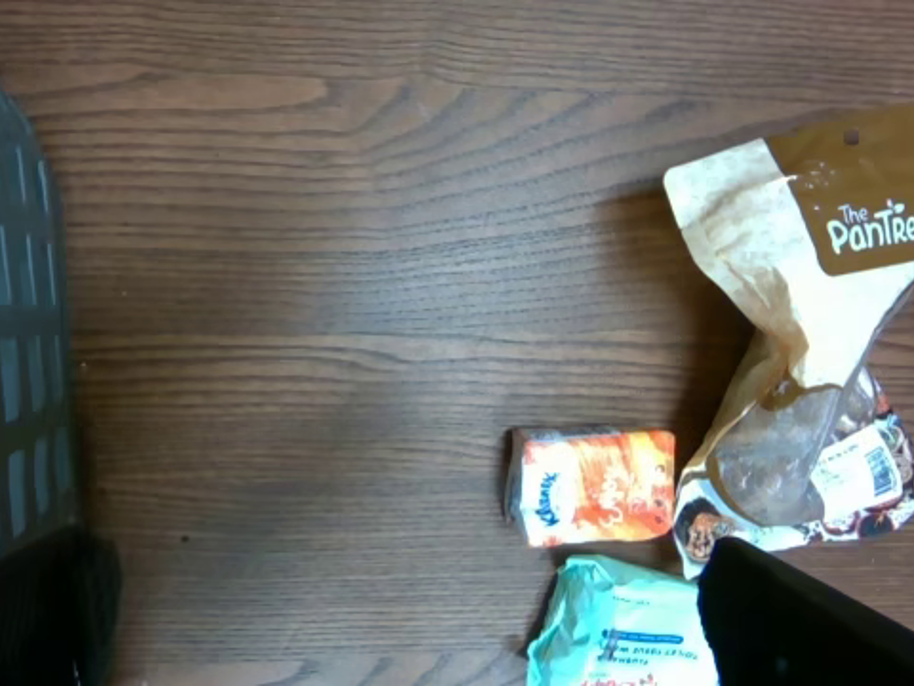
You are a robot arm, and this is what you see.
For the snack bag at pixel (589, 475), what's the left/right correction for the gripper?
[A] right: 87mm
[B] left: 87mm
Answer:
[A]
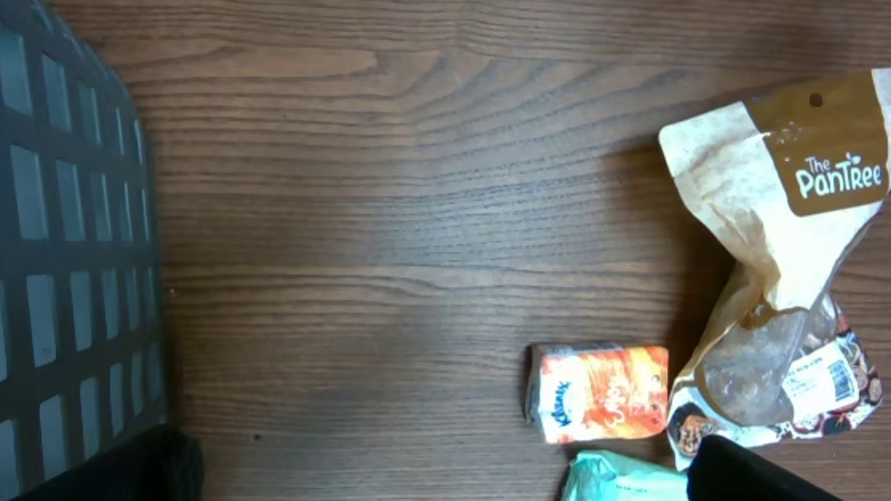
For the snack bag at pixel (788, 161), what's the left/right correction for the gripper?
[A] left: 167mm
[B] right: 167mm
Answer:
[B]
